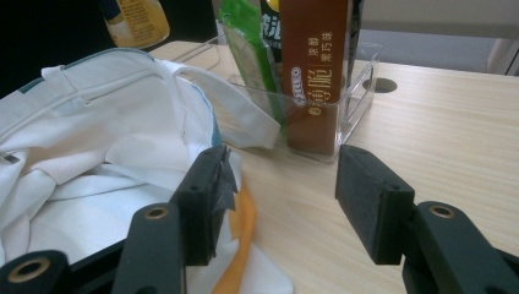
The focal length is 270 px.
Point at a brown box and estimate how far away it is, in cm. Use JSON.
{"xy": [313, 18], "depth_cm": 20.9}
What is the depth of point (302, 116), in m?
0.27
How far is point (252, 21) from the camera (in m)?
0.23
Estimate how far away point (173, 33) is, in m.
1.53
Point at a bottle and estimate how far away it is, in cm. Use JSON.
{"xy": [136, 21], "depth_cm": 25.8}
